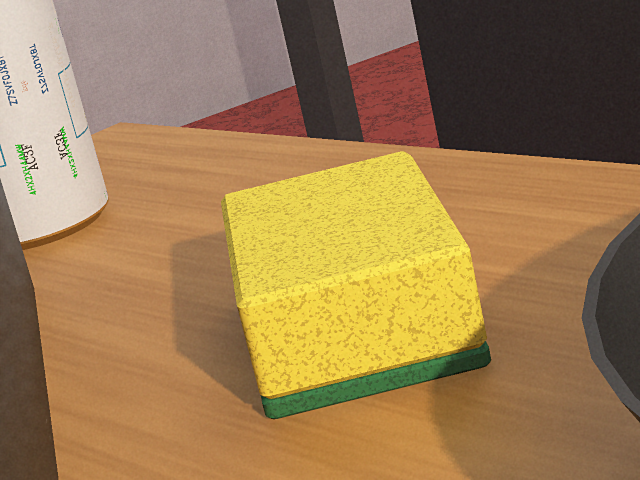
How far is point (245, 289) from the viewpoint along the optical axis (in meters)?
0.409

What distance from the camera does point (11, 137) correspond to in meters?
0.590

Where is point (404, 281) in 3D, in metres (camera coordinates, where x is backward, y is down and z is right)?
(-0.404, 0.011, 0.023)

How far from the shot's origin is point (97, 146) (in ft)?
2.436

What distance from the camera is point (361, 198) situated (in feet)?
1.510

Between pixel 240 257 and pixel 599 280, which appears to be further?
pixel 240 257

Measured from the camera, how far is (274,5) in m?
4.323

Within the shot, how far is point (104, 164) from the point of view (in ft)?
2.322

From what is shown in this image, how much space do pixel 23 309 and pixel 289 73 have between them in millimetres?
3961

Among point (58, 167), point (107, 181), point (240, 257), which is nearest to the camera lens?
point (240, 257)

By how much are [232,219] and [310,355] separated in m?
0.076

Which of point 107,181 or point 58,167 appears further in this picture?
point 107,181

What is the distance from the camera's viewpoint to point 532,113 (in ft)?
2.966

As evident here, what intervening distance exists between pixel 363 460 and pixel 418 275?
0.180ft

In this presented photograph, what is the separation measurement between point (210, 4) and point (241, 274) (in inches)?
152.42

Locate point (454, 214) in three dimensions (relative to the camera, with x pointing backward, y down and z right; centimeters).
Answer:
(-53.8, -0.9, 4.9)

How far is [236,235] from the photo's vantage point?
0.453 m

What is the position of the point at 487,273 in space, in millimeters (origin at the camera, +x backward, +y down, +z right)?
(-480, 11, 55)

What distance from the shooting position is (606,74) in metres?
0.852

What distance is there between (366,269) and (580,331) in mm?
69

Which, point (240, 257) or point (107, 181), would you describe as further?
point (107, 181)

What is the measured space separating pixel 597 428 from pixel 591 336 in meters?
0.061

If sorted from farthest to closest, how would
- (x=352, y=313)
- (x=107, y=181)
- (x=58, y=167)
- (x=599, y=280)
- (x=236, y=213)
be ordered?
1. (x=107, y=181)
2. (x=58, y=167)
3. (x=236, y=213)
4. (x=352, y=313)
5. (x=599, y=280)
